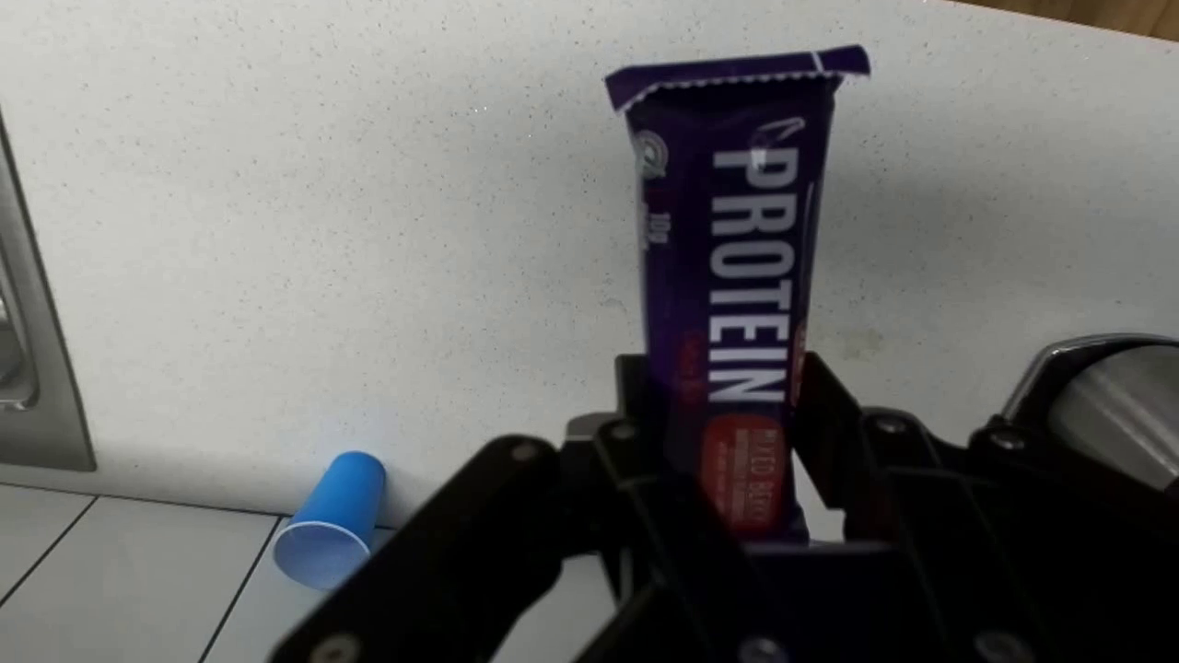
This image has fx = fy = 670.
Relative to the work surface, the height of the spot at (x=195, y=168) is 0.0 inches.
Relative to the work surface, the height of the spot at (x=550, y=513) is 18.4 inches.
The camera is 21.8 inches above the work surface.
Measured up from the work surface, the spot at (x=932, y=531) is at 19.2 inches.
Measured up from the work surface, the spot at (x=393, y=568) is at 19.4 inches.
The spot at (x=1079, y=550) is 18.8 inches above the work surface.
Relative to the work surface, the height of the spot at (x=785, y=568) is 19.3 inches.
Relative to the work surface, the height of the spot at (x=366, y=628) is 19.8 inches.
